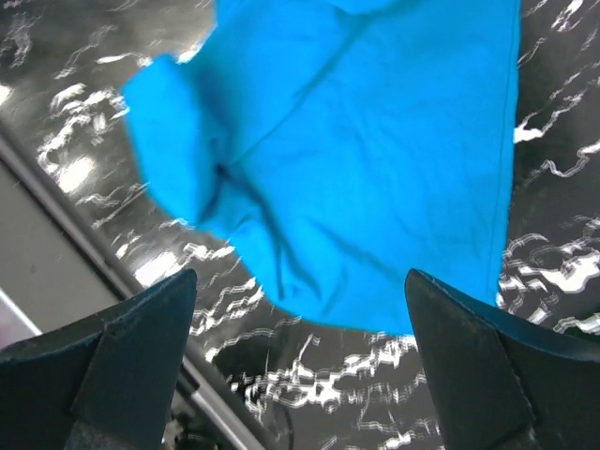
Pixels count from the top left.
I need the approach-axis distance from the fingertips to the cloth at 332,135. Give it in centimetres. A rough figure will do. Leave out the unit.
16
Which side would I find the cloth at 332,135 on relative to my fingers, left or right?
right
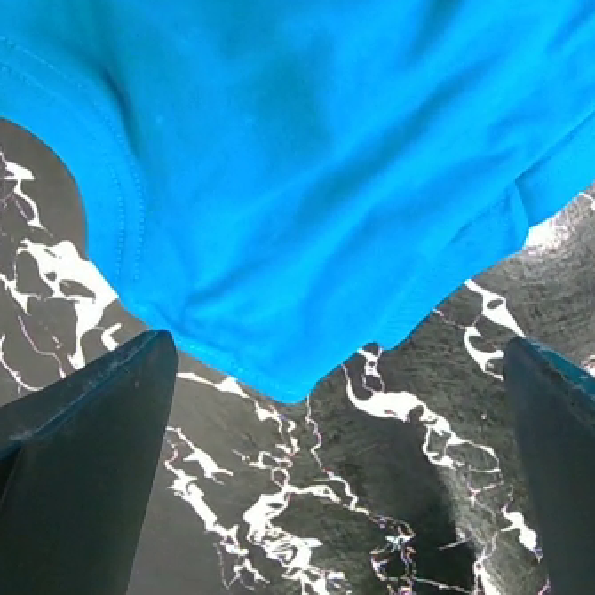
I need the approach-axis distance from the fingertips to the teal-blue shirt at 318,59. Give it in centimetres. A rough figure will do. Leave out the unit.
11
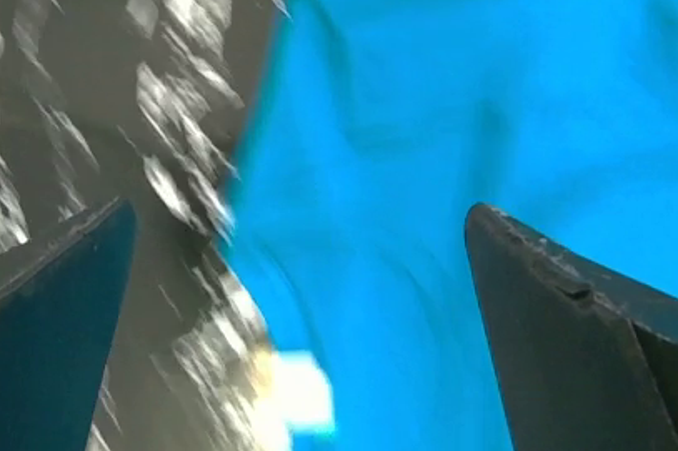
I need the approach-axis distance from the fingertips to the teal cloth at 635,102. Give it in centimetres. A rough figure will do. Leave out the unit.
16
